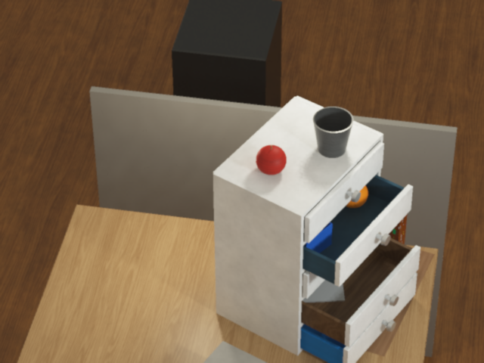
The image puts the cup at (332, 131) at a depth of 361 cm.
Along the camera's viewing axis, point (379, 328) is 375 cm out.
Point (255, 96) lies at roughly 497 cm from the camera.
The estimated depth of point (283, 231) from the camera is 351 cm.
Point (346, 222) has a depth from the camera of 367 cm.
Looking at point (432, 349) and point (377, 283), the camera sits closer to point (377, 283).
The range from the camera to point (221, 202) is 358 cm.
